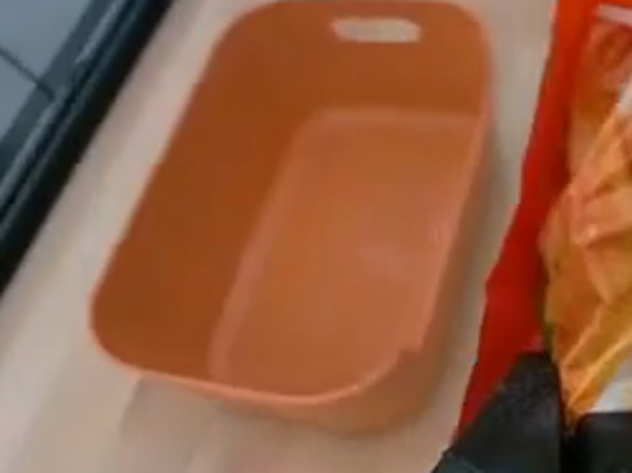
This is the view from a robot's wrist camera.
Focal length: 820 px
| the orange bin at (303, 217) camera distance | 17.8 inches. |
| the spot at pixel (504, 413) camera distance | 3.3 inches. |
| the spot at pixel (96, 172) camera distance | 20.9 inches. |
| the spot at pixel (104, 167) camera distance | 20.9 inches. |
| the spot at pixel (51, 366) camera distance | 18.3 inches. |
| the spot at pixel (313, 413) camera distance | 13.1 inches. |
